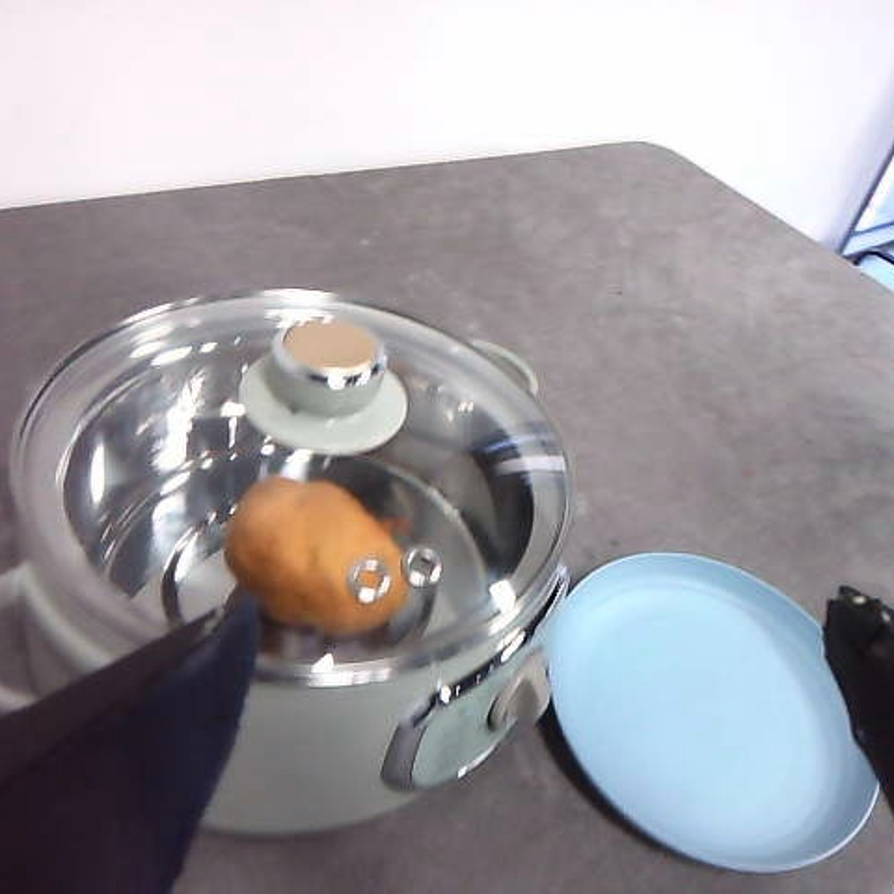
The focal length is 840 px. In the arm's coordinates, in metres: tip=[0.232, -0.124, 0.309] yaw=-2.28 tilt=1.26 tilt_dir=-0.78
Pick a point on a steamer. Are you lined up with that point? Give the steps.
Steamer: at (311, 764)
Going straight down, the gripper lands: below the picture
Gap right in the picture ~ -0.045 m
Gap up in the picture ~ 0.094 m
Picture right, in the arm's axes = (cos(yaw), sin(yaw)) = (cos(-2.28), sin(-2.28)) = (-0.651, -0.759)
Picture up, in the arm's axes = (-sin(yaw), cos(yaw)) = (0.759, -0.651)
Move = gap right * picture right + gap up * picture up = -0.045 * (-0.651, -0.759) + 0.094 * (0.759, -0.651) = (0.101, -0.027) m
Goal = tip + move = (0.232, -0.124) + (0.101, -0.027) = (0.333, -0.151) m
Distance to move = sqrt(0.101**2 + (-0.027)**2) = 0.105 m
Lined up (within 0.02 m)? 0.105 >= 0.02, so no
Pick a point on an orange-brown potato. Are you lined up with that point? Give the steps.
Orange-brown potato: at (311, 554)
Going straight down, the gripper lands: below the picture
Gap right in the picture ~ -0.065 m
Gap up in the picture ~ 0.180 m
Picture right, in the arm's axes = (cos(yaw), sin(yaw)) = (cos(-2.28), sin(-2.28)) = (-0.651, -0.759)
Picture up, in the arm's axes = (-sin(yaw), cos(yaw)) = (0.759, -0.651)
Move = gap right * picture right + gap up * picture up = -0.065 * (-0.651, -0.759) + 0.180 * (0.759, -0.651) = (0.179, -0.068) m
Goal = tip + move = (0.232, -0.124) + (0.179, -0.068) = (0.411, -0.192) m
Distance to move = sqrt(0.179**2 + (-0.068)**2) = 0.191 m
Lined up (within 0.02 m)? 0.191 >= 0.02, so no
